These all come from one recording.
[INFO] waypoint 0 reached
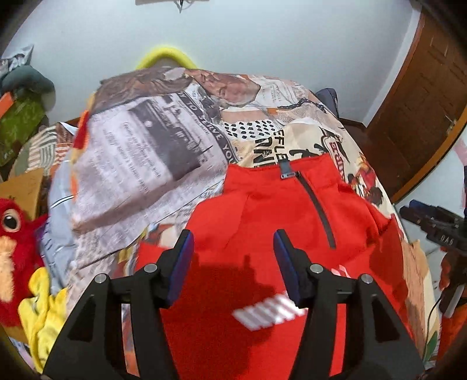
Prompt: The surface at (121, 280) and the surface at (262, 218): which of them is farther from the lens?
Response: surface at (262, 218)

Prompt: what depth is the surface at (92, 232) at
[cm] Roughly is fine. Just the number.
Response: 22

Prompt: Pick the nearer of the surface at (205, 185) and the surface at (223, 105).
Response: surface at (205, 185)

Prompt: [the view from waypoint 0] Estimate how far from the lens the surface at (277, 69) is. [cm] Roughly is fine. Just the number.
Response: 98

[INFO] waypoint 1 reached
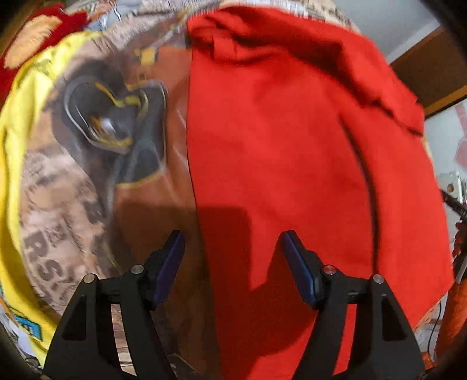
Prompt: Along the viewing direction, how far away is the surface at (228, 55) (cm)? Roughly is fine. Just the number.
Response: 15

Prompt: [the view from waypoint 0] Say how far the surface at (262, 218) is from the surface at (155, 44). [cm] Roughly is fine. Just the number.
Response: 102

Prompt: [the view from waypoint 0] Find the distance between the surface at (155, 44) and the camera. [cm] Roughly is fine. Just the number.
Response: 65

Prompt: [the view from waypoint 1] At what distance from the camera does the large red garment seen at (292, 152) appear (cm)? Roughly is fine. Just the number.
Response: 13

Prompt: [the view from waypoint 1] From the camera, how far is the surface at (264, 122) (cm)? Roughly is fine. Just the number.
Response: 13

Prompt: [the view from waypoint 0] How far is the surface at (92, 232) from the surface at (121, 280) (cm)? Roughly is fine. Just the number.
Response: 24

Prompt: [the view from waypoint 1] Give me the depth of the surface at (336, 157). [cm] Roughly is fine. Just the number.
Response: 12

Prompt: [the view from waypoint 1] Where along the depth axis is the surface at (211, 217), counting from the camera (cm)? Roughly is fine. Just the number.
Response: 11

